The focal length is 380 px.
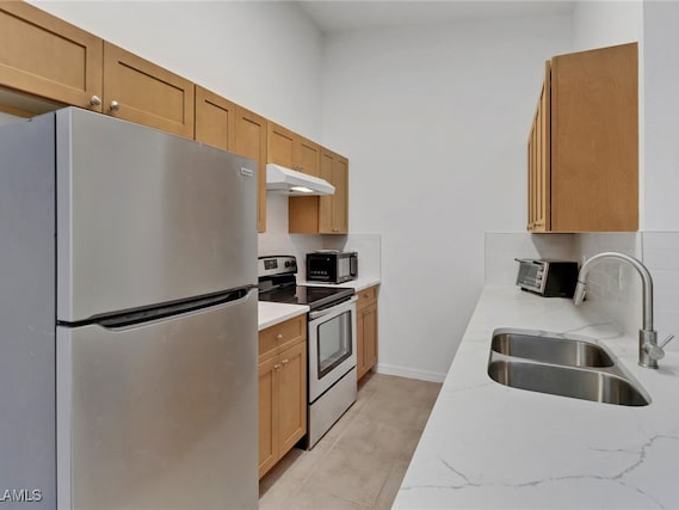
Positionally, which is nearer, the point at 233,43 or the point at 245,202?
the point at 245,202

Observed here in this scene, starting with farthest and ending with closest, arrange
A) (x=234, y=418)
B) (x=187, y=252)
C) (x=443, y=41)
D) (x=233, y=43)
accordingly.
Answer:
1. (x=443, y=41)
2. (x=233, y=43)
3. (x=234, y=418)
4. (x=187, y=252)

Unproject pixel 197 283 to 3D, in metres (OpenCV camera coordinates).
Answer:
(-0.48, 0.10, 1.29)

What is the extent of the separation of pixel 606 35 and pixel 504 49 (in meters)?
1.47

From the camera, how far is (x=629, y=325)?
63.3 inches

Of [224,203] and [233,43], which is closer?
[224,203]

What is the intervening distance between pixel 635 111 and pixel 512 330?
1.00 metres

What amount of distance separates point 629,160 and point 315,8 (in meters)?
2.89

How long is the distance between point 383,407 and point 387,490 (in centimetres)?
96

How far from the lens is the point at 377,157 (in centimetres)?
361

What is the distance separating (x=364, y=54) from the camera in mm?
3641

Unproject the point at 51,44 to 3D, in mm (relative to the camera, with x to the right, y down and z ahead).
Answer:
(-908, -664, 1210)

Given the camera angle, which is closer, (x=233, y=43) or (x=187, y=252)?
(x=187, y=252)

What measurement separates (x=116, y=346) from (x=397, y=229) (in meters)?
2.83

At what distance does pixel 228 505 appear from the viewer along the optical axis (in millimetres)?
1482

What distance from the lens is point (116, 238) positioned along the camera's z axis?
1030mm

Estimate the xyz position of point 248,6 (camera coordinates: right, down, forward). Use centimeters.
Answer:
(-64, -174, 268)

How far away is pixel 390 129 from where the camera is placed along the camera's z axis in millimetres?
3568

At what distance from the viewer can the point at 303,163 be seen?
2826 millimetres

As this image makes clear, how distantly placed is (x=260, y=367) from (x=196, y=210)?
2.95ft

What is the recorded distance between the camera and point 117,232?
103cm

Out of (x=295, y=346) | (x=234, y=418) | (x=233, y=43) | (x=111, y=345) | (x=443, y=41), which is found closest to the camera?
(x=111, y=345)

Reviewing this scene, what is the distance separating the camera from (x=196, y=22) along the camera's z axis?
222 centimetres
